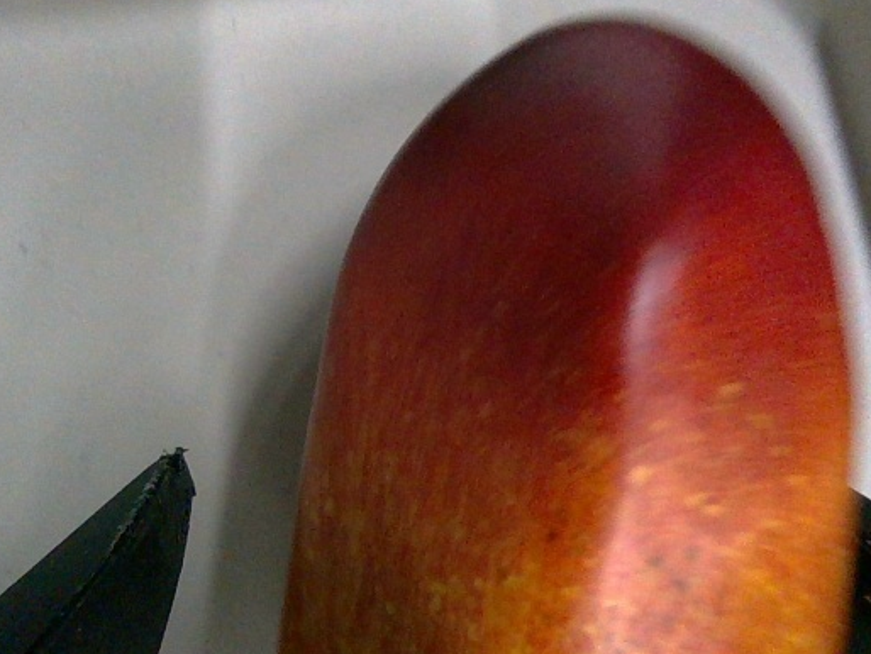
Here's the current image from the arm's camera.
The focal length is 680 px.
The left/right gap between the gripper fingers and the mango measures 0.6 cm to the right.
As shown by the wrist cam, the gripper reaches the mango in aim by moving up.
